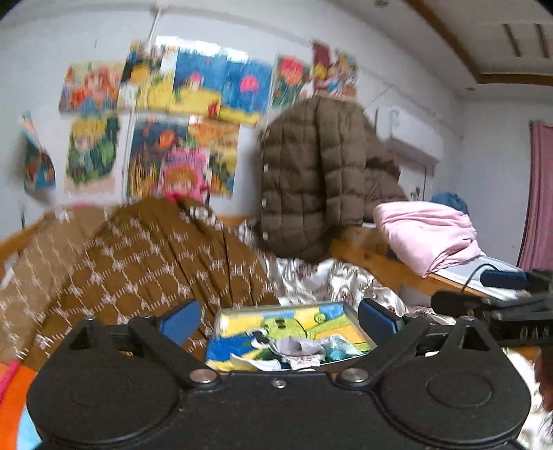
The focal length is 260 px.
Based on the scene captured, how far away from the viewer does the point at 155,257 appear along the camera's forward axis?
621 mm

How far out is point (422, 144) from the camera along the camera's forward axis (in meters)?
1.548

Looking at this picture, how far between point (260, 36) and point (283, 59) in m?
0.181

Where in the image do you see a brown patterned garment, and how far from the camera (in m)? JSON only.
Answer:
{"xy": [149, 256], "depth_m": 0.615}

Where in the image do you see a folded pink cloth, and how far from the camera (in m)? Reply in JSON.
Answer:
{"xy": [425, 232], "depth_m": 0.608}

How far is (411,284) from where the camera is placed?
0.608 m

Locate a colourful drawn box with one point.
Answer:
(290, 332)

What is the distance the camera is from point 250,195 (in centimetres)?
122.9

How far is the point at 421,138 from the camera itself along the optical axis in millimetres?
1531

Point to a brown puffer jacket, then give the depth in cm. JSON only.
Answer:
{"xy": [311, 173], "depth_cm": 87.6}

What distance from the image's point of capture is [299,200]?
0.917 metres

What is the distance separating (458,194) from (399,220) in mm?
2212

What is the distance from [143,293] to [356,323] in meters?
0.513

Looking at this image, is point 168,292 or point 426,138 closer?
point 168,292

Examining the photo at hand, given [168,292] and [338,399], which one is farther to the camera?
[168,292]

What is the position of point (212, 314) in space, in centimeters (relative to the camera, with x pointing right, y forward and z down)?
(-17.4, 62.0, 19.7)

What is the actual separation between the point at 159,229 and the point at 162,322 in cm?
68.0

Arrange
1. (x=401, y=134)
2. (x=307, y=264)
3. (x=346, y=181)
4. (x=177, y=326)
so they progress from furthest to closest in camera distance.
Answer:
1. (x=401, y=134)
2. (x=307, y=264)
3. (x=346, y=181)
4. (x=177, y=326)

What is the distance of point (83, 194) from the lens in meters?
0.843

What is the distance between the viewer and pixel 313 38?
3.737 ft

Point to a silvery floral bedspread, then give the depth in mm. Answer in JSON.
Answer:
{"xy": [328, 280], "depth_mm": 719}

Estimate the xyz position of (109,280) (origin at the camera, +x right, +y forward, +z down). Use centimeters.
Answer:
(-40.4, 50.0, 10.2)
